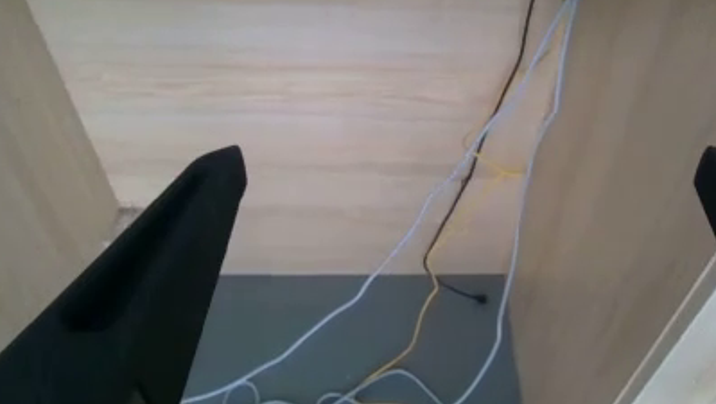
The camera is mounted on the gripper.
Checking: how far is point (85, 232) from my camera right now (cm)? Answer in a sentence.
Measured from the camera, point (85, 232) is 101.5 centimeters away.

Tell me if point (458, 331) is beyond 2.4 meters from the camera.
No.

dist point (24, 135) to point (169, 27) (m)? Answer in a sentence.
distance from point (24, 135) to point (169, 27) is roughly 0.240 meters

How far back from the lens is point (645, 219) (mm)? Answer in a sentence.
From the viewpoint of this photo, point (645, 219) is 575 millimeters away.

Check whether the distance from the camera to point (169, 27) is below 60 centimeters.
No.

